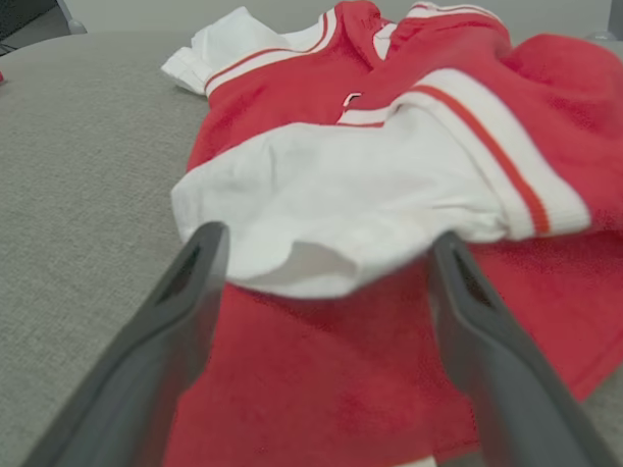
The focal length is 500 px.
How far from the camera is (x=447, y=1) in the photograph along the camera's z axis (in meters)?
0.582

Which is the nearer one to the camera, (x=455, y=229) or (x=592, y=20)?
(x=455, y=229)

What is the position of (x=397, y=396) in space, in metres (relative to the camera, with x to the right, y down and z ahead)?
(0.020, 0.038, 0.118)

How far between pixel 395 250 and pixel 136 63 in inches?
14.73

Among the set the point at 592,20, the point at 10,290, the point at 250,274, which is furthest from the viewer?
the point at 592,20

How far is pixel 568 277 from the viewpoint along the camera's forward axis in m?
0.116

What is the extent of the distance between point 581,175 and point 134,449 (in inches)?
4.06

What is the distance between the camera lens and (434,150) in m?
0.121

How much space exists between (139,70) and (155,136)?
133mm

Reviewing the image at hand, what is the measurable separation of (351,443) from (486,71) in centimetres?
10.3

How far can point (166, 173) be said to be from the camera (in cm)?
25.8

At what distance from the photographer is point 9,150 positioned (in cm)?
32.5

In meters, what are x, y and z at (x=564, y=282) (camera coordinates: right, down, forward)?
(0.060, 0.012, 0.115)

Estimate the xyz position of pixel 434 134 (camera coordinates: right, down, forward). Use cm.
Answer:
(3.1, -2.5, 12.4)

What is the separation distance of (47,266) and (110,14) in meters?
0.882

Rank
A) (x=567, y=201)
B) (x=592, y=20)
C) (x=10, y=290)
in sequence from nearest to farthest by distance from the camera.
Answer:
(x=567, y=201), (x=10, y=290), (x=592, y=20)

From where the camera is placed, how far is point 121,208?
0.243 metres

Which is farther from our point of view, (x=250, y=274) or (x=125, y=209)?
(x=125, y=209)

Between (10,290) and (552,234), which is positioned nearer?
(552,234)

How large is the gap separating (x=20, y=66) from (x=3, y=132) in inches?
6.47

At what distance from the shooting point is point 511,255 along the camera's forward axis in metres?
0.115

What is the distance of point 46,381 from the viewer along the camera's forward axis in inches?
6.97

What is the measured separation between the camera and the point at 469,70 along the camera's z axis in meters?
0.138
